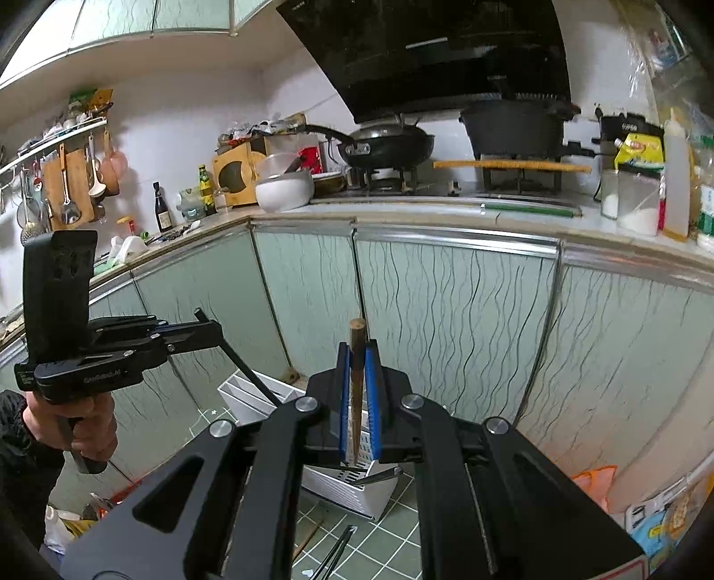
Input: Range to the surface at (309,182)?
1: 488mm
2: 795mm
3: 184mm
4: 300mm
Output: 2
Input: Which one is less deep in the scene, the surface at (236,225) or the surface at (504,131)?
1: the surface at (504,131)
2: the surface at (236,225)
Output: 1
Input: Which has the larger distance to the camera, the white bowl at (284,190) or the surface at (488,409)?
1: the white bowl at (284,190)
2: the surface at (488,409)
Output: 1
Input: I'm trying to figure out how much farther back the surface at (479,300) is than the surface at (406,488). Any idea?
1: 169mm
2: 94mm
3: 52mm
4: 29mm
Output: 1
